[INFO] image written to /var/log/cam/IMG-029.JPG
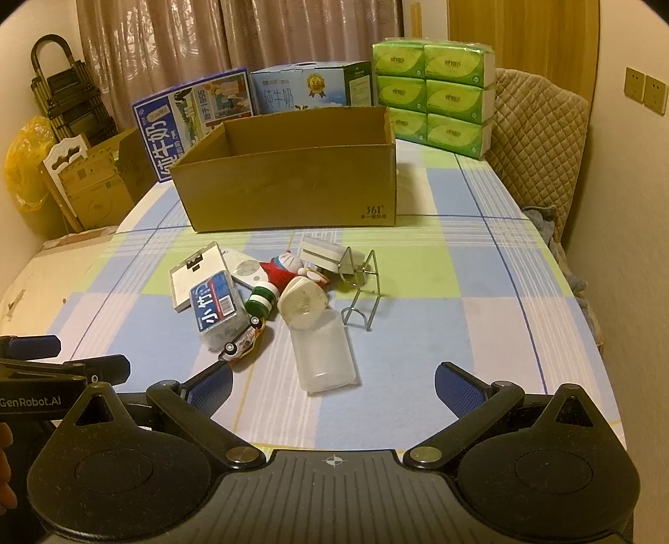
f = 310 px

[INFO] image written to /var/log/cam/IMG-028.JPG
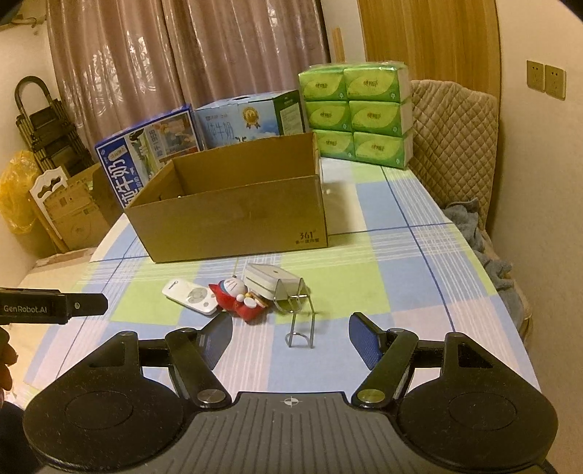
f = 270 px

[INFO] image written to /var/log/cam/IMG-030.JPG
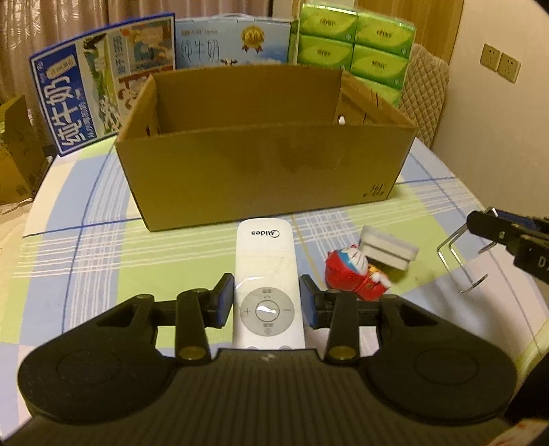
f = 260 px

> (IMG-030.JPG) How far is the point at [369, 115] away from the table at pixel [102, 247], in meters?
Approximately 0.416m.
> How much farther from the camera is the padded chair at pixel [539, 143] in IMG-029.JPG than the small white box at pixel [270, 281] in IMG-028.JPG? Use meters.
0.346m.
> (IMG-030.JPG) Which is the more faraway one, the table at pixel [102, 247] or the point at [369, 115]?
The point at [369, 115].
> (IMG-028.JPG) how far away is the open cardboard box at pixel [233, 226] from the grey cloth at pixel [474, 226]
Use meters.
Approximately 0.774m.
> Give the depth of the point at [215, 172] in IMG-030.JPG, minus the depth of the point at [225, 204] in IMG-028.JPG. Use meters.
-0.154m.
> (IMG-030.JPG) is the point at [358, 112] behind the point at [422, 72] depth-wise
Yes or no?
No.
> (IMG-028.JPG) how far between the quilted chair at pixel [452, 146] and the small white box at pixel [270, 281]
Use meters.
Approximately 0.763m.
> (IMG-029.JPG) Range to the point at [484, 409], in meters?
Approximately 0.073m.
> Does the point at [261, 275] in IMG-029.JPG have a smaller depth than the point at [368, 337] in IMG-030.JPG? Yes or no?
No.
